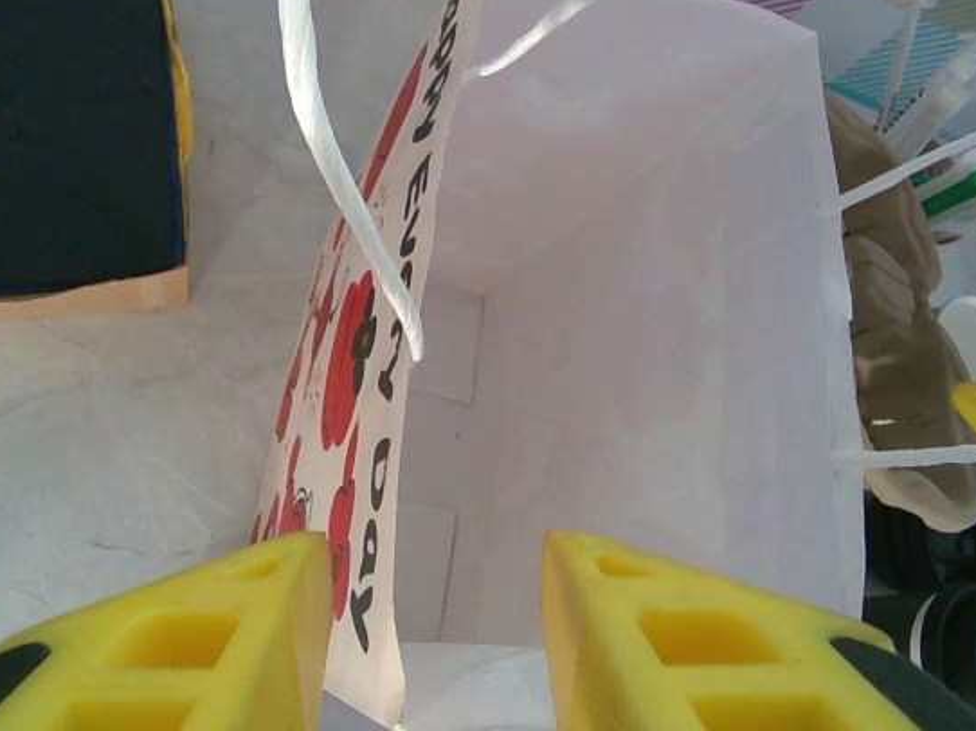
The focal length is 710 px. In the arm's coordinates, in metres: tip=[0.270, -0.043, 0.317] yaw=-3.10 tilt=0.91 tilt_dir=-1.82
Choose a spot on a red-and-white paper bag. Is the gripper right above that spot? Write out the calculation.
Red-and-white paper bag: at (640, 355)
Going straight down, the gripper lands at: (228, 596)
Error right in the picture ~ 0.129 m
Error up in the picture ~ 0.084 m
Picture right, in the arm's axes = (cos(yaw), sin(yaw)) = (cos(-3.10), sin(-3.10)) = (-0.999, -0.042)
Picture up, in the arm's axes = (-sin(yaw), cos(yaw)) = (0.042, -0.999)
Move = error right * picture right + error up * picture up = 0.129 * (-0.999, -0.042) + 0.084 * (0.042, -0.999) = (-0.125, -0.089) m
Target = tip + move = (0.270, -0.043) + (-0.125, -0.089) = (0.145, -0.132) m
Length of the move = sqrt((-0.125)**2 + (-0.089)**2) = 0.153 m
Lined up (within 0.02 m)? 0.153 >= 0.02, so no
